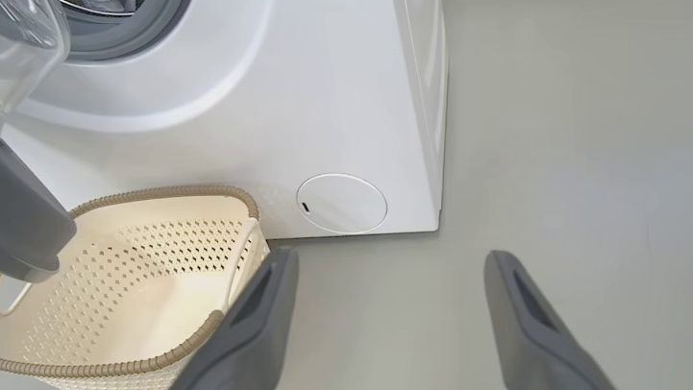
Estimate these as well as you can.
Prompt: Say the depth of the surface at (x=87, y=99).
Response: 52 centimeters

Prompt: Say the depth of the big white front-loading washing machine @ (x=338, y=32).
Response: 39 centimeters

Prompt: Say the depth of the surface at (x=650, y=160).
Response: 56 centimeters

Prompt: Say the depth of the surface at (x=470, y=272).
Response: 52 centimeters

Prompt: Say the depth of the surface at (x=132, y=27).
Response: 45 centimeters

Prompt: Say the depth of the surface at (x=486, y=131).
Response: 69 centimeters

